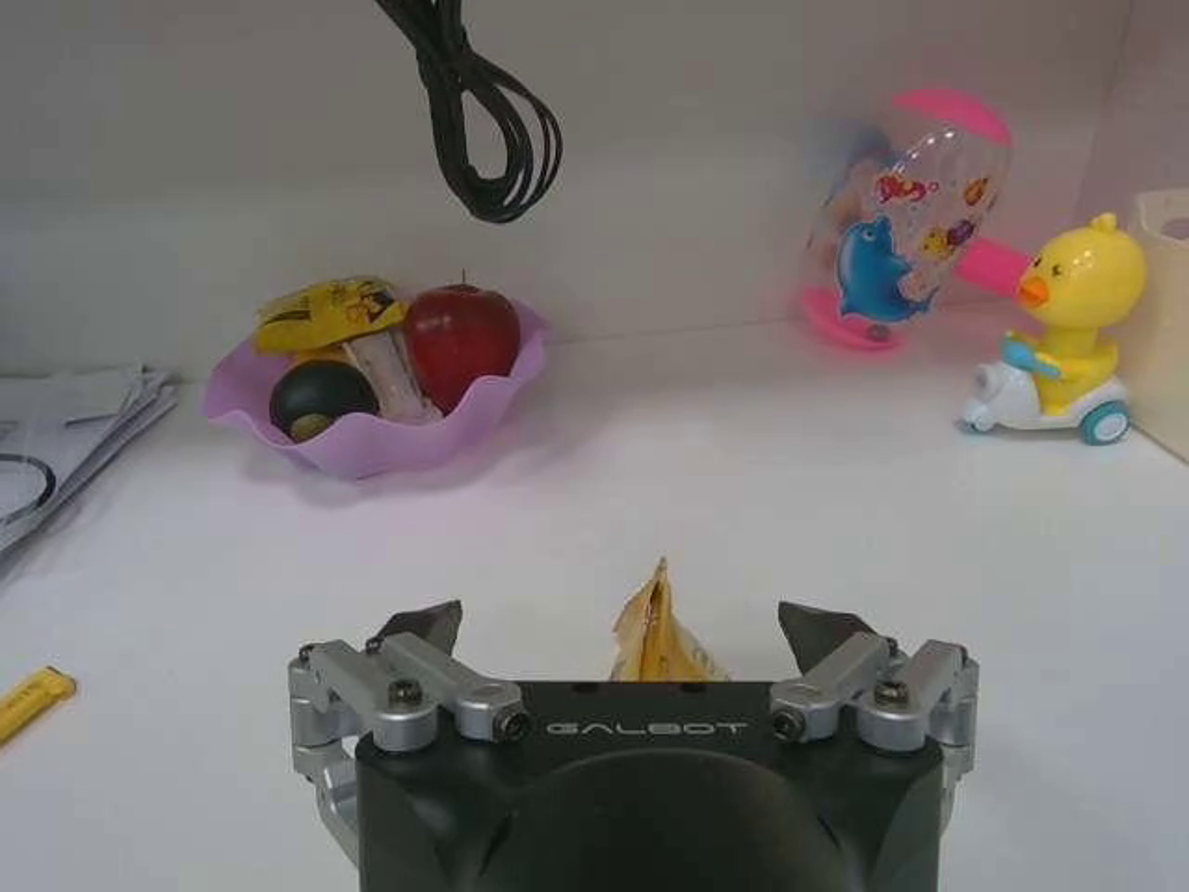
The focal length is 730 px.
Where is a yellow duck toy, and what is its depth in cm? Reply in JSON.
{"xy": [1084, 283], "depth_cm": 37.9}
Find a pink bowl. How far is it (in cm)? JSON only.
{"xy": [361, 445], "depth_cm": 40.4}
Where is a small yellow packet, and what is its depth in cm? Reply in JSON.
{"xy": [331, 311], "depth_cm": 46.8}
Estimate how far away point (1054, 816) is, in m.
0.235
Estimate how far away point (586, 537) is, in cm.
37.7
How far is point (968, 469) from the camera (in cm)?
40.2
